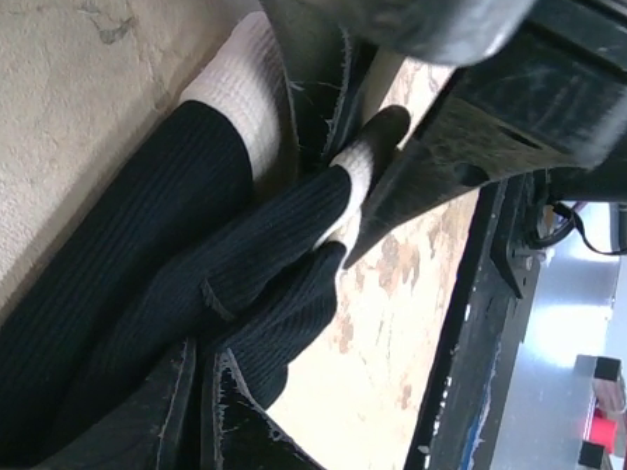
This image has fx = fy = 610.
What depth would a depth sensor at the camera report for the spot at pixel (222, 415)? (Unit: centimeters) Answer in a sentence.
It's roughly 9.4 centimeters from the lens.

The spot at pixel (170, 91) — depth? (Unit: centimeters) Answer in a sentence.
The camera is 15.3 centimeters from the spot at pixel (170, 91).

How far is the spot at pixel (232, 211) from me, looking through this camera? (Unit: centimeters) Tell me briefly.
Approximately 15.5 centimeters.

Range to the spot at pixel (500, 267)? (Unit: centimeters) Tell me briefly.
41.0 centimeters.

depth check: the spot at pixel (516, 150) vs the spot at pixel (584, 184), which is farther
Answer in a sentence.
The more distant is the spot at pixel (584, 184).

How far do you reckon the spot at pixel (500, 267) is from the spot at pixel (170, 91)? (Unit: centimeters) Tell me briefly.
Roughly 30.6 centimeters.

